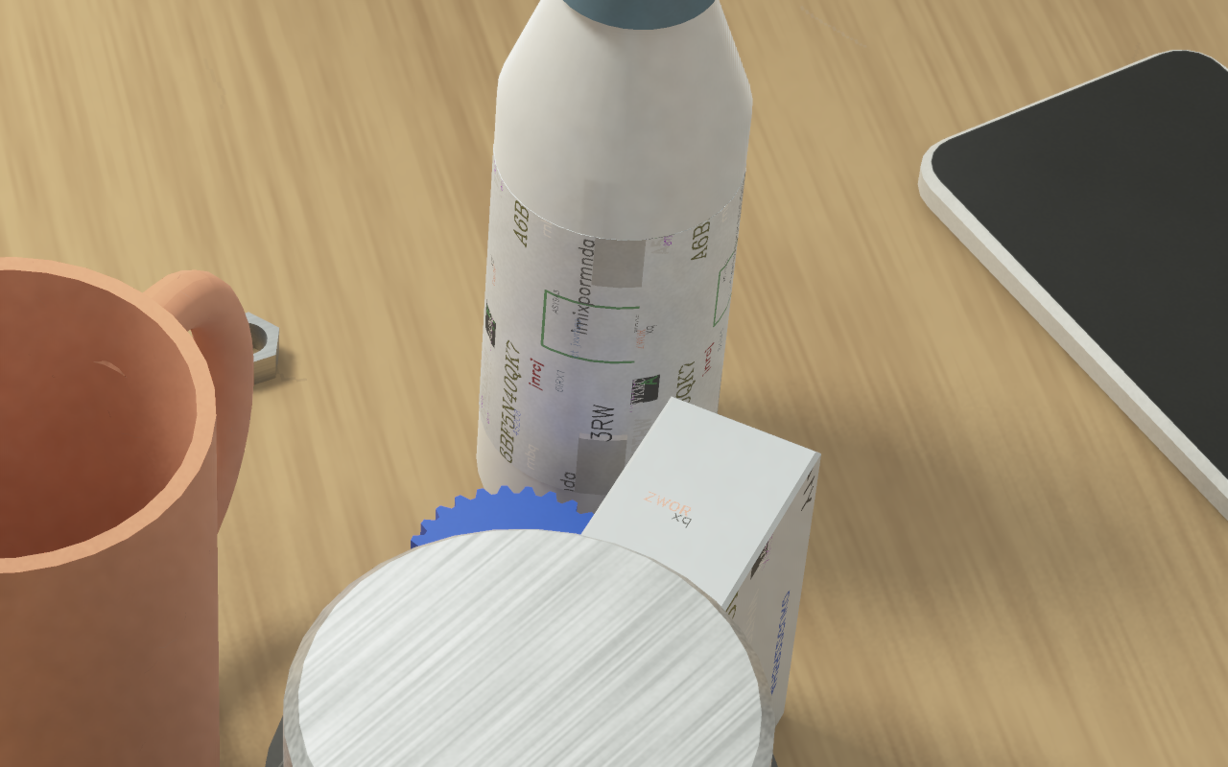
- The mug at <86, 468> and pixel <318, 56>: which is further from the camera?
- Pixel <318, 56>
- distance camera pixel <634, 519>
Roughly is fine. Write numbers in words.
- Twenty-seven inches
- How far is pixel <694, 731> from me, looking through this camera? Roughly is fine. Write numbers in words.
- Twenty-two inches
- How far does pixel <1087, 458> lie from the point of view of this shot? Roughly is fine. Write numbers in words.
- Thirty-two inches
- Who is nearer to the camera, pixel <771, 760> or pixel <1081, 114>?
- Pixel <771, 760>
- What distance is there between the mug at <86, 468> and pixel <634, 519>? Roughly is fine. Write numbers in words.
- Four inches
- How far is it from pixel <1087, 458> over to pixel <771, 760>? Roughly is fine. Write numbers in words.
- Ten inches
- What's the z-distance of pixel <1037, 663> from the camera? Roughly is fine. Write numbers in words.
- Thirty inches
